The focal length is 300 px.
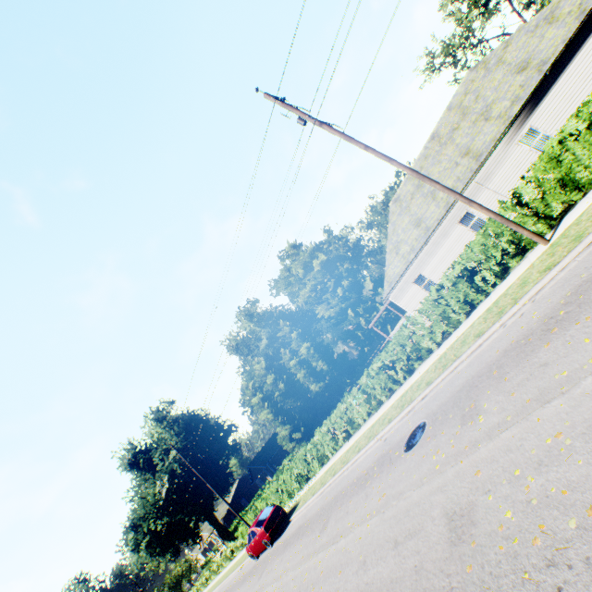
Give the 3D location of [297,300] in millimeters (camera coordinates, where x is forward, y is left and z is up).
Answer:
(76688, -359, -1078)

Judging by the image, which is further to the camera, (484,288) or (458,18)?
(458,18)

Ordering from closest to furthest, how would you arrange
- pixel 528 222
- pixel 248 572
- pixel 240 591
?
pixel 528 222 < pixel 240 591 < pixel 248 572

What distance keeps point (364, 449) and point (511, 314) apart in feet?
27.6

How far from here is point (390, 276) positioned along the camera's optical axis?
23188mm

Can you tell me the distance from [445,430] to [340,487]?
7.56 meters

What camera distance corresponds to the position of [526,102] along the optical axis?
15438 millimetres

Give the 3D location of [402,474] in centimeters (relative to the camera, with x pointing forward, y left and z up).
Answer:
(798, -288, -480)

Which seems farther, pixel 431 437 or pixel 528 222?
pixel 528 222

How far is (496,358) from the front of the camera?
24.8ft

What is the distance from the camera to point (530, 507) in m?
3.81

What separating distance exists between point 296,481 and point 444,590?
2051 centimetres

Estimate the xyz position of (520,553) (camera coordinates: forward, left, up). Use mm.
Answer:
(3525, -2672, -3068)

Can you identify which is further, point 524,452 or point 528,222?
point 528,222

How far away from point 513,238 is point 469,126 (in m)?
12.8

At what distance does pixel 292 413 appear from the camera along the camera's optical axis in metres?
39.0

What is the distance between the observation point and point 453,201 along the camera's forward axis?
61.5 feet

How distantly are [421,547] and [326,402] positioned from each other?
137 ft

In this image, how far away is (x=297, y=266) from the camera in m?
54.5

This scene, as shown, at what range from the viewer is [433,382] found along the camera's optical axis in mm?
10516

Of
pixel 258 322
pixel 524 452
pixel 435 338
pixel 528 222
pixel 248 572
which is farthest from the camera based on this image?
pixel 258 322

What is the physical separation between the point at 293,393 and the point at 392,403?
1170 inches

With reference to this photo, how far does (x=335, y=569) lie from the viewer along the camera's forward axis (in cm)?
786
